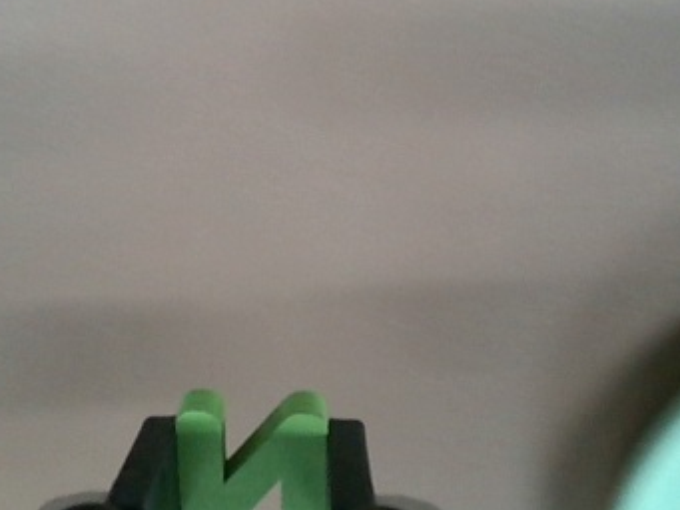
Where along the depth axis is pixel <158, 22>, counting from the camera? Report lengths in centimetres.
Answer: Approx. 21.1 cm.
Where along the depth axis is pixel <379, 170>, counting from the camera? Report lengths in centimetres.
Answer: Approx. 23.1 cm.
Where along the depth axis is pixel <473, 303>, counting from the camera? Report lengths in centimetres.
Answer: Approx. 24.8 cm.
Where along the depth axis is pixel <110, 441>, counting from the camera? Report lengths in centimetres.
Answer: Approx. 25.9 cm.
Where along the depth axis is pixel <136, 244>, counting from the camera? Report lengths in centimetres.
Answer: Approx. 23.5 cm.
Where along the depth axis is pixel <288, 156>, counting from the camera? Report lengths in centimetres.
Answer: Approx. 22.8 cm.
